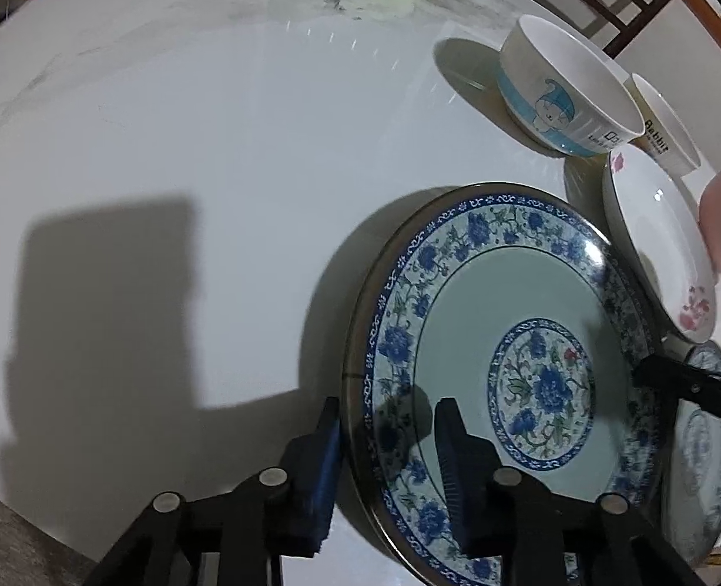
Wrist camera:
Distance of the surface at (144, 334) from the lens? (Unit: millimetres) Leave out the unit.
Answer:
117
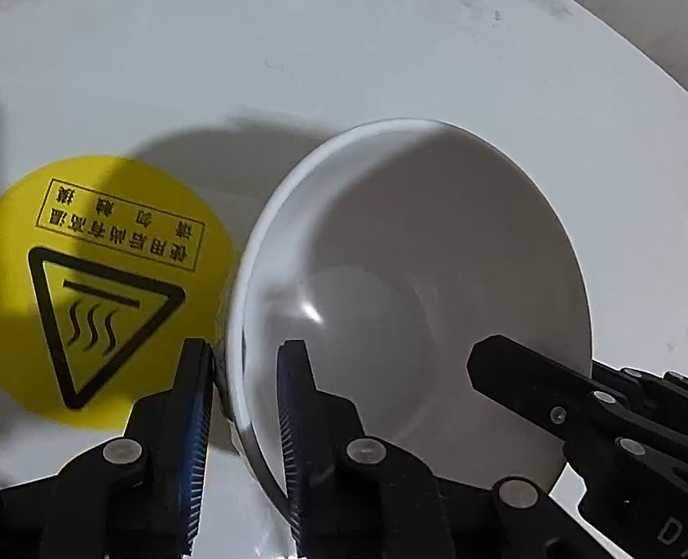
Distance of the surface at (244, 139) from the lens? (Unit: millimetres) Leave out the unit.
Answer:
194
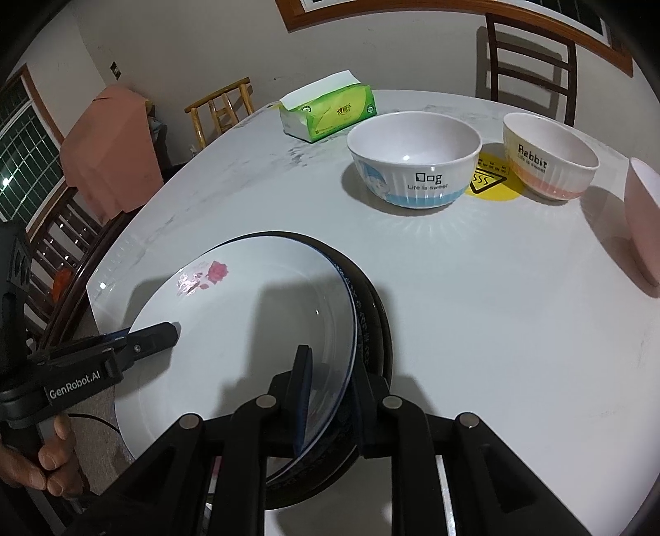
Distance of the surface at (149, 361) from the lens? (Unit: millimetres) Leave out the unit.
Answer:
160
